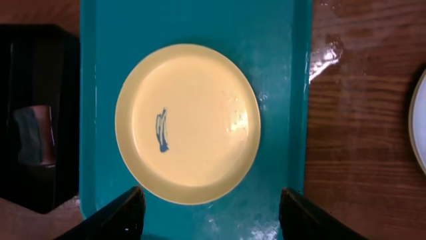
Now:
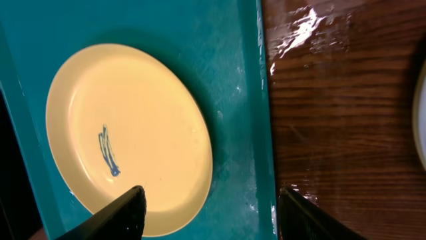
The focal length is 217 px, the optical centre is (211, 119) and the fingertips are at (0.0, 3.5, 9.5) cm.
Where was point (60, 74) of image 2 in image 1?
[139, 65]
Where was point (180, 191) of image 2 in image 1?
[219, 172]
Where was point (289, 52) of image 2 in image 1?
[324, 70]
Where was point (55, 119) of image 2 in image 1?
[124, 101]
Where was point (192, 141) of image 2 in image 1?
[240, 126]
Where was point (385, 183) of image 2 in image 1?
[387, 174]
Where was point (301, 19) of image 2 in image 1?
[334, 49]
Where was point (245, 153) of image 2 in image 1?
[282, 141]
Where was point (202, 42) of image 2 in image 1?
[260, 55]
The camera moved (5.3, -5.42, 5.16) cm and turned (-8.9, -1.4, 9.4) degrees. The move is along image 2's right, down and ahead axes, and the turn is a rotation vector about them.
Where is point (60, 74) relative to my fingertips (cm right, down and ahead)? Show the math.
Same point in image 1: (139, 65)
Lens distortion: small
Without the rotation = (139, 65) rotated by (8.9, 1.4, -9.4) degrees = (131, 41)
Shift in x = 131 - 60 = 71 px
Pixels from centre = 131 - 211 = -80 px
Depth = (focal length · move right - pixels from centre · move ahead) / shift = (217 · 5.3 - (-80) · 5.16) / 71 = (1150.1 - (-412.8)) / 71 = 1562.9 / 71 = 22.0 cm
Right of the camera ≈ -15.5 cm
Down from the camera ≈ -4.6 cm
From the fingertips = (right, down, depth) - fingertips = (-15.5, -4.6, 22.0) - (0.0, 3.5, 9.5) = (-15.5, -8.1, 12.5) cm
If I closed now, would that point be between the fingertips? no
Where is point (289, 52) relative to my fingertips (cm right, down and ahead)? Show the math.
Same point in image 1: (324, 70)
Lens distortion: small
Without the rotation = (324, 70) rotated by (8.9, 1.4, -9.4) degrees = (324, 12)
Shift in y = 12 - 52 = -40 px
Pixels from centre = 12 - 119 = -107 px
Depth = (focal length · move down - pixels from centre · move ahead) / shift = (217 · (-5.42) - (-107) · 5.16) / (-40) = (-1176.14 - (-552.12)) / (-40) = -624.02 / (-40) = 15.6 cm
Right of the camera = (x - centre x) · depth / focal length = (289 - 211) · 15.6 / 217 = 5.6 cm
Down from the camera = (y - centre y) · depth / focal length = (52 - 119) · 15.6 / 217 = -4.8 cm
From the fingertips = (right, down, depth) - fingertips = (5.6, -4.8, 15.6) - (0.0, 3.5, 9.5) = (5.6, -8.3, 6.1) cm
If I closed now, would that point be between the fingertips? no
